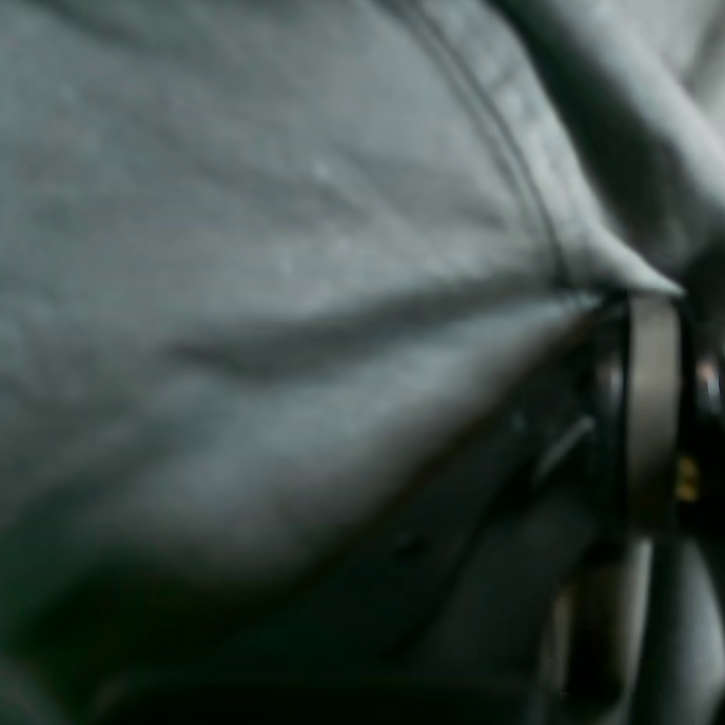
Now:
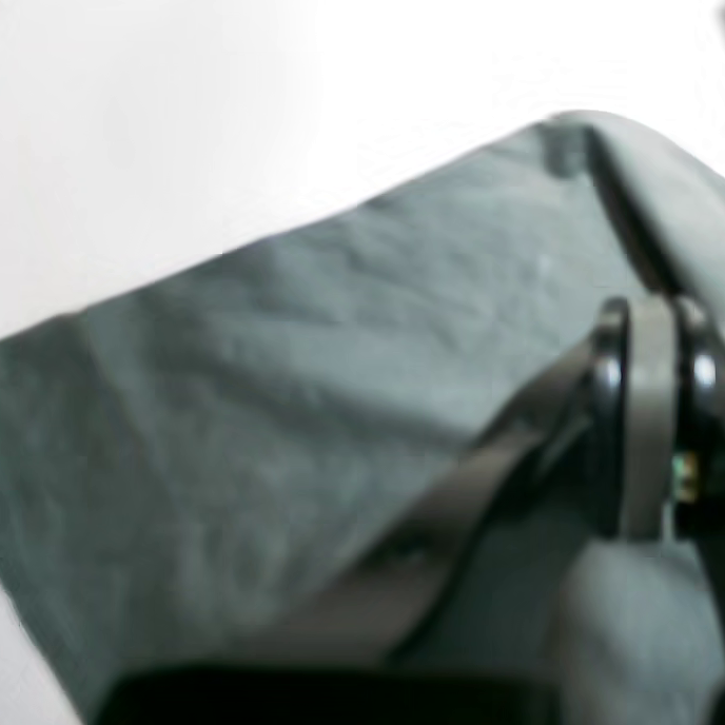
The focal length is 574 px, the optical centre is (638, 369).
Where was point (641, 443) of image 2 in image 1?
moved
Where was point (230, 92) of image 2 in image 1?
out of view
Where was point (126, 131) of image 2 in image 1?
out of view
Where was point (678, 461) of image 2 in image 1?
moved
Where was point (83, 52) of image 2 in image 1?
out of view
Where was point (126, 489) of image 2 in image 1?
out of view
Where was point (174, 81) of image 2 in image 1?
out of view
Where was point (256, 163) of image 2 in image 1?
out of view
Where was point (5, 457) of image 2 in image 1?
out of view
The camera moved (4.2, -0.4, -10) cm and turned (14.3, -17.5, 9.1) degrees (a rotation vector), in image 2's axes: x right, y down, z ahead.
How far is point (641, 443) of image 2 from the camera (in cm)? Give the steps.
In image 1: it moved, so can't triangulate
Depth ~ 9.7 cm
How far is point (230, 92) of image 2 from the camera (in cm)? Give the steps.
In image 1: out of view, so can't triangulate
Depth ~ 18.3 cm
